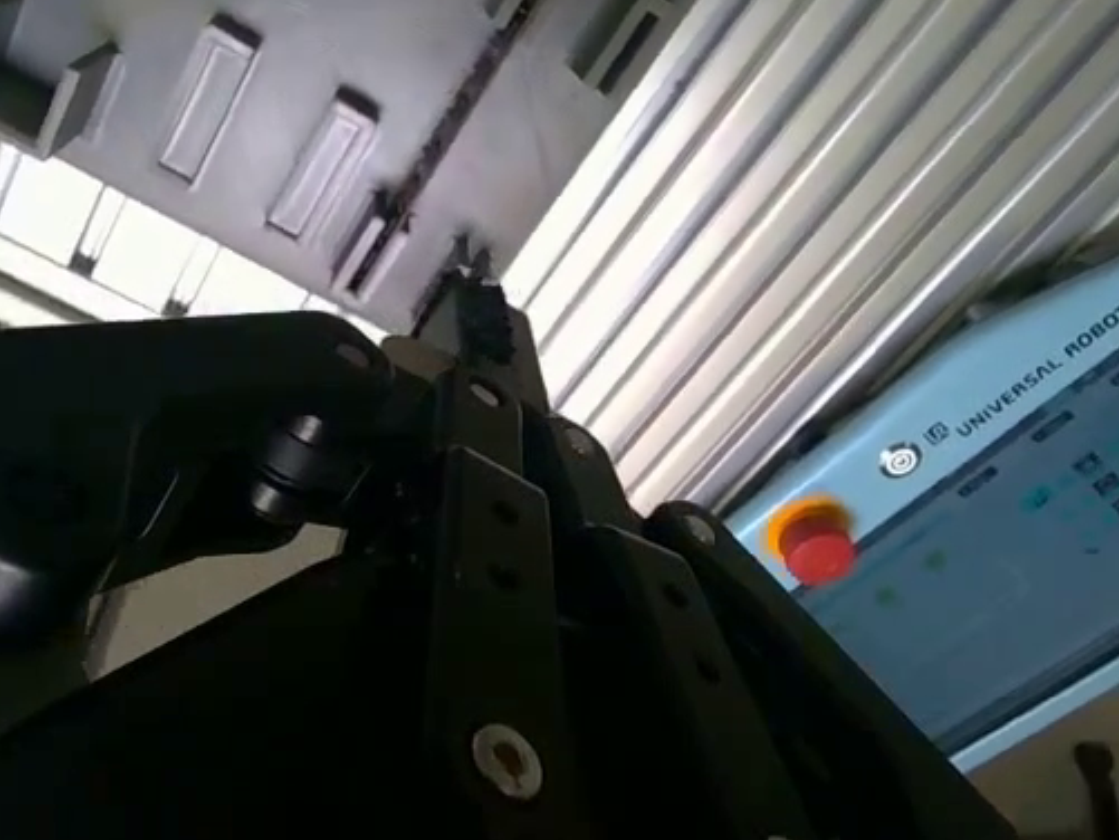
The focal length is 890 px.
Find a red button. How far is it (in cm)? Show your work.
Position in the image: (816, 543)
Edge pixels: (802, 518), (833, 580)
Size in pixels = sqrt((833 - 802)^2 + (580 - 518)^2) = 69 px
Physical size: about 2.9 cm
Distance = focal length * physical size / size in pixels = 890 * 2.9 / 69 = 37.4 cm
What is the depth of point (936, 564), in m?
0.40
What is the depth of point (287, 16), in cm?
29.6
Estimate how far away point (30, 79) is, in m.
0.30
